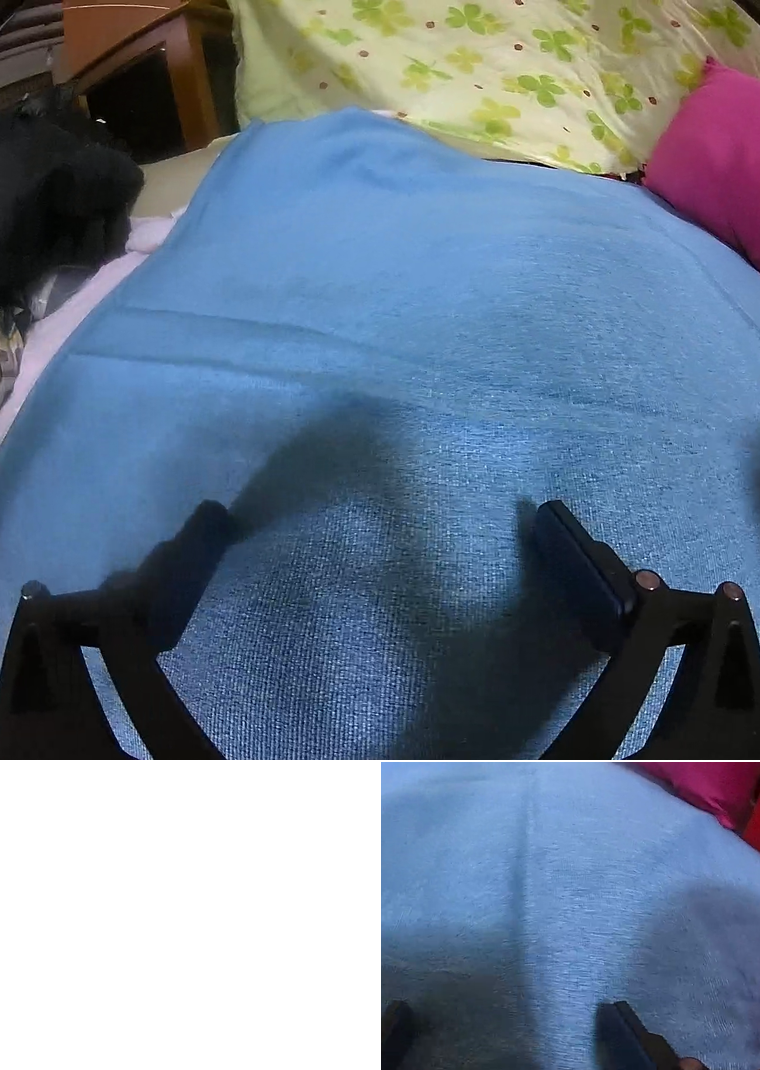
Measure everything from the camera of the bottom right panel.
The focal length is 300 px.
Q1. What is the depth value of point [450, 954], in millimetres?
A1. 127

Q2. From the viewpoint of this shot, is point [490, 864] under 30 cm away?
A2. Yes.

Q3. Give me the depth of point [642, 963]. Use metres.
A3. 0.139

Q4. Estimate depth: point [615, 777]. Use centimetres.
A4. 35.4

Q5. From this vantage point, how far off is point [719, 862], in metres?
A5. 0.227

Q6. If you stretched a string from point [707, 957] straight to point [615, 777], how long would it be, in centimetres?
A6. 28.6

